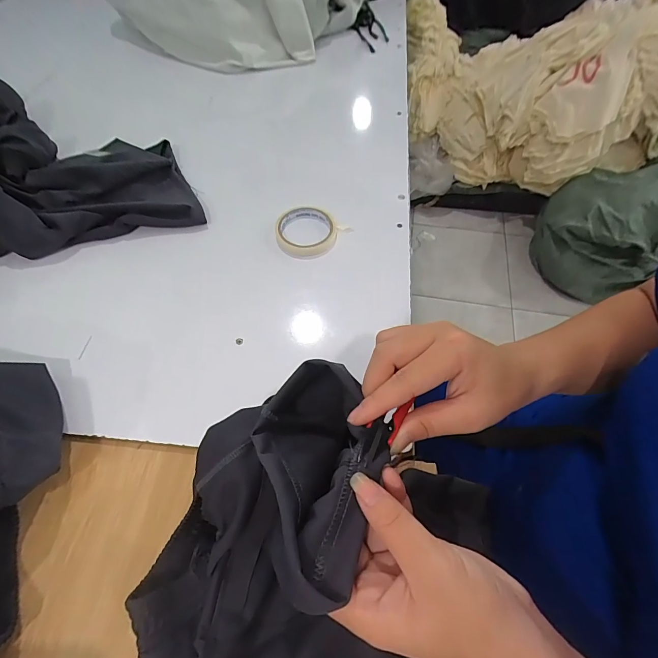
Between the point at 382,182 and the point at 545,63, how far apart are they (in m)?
0.67

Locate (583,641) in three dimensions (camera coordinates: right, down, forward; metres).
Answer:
(0.180, 0.222, 0.256)

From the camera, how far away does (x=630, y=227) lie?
1131 millimetres

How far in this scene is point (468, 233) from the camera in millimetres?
1605

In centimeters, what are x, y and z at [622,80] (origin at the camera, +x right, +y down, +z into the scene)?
(96.5, -81.8, 118.9)

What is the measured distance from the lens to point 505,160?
147.2 cm

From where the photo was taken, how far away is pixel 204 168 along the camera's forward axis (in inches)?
45.07

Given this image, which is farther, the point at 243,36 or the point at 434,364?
the point at 243,36

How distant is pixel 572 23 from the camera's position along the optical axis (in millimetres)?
1248

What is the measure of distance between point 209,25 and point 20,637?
1019 millimetres

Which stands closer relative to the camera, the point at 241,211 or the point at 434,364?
the point at 434,364

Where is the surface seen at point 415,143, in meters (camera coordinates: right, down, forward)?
(0.373, -0.802, 1.564)

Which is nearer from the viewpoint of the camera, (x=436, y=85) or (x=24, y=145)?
(x=24, y=145)

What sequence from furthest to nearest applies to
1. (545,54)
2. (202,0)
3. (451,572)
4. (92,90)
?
(545,54), (92,90), (202,0), (451,572)

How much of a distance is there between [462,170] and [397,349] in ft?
5.05

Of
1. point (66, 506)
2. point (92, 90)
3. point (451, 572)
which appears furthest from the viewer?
point (92, 90)

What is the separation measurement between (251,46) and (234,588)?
3.099 ft

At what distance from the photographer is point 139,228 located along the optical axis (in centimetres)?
54.7

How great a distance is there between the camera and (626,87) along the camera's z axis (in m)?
1.19

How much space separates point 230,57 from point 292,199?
1.894 ft

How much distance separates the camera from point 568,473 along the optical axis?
12.14 inches

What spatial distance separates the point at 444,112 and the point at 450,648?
5.879 ft

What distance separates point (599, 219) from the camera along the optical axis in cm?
116.9
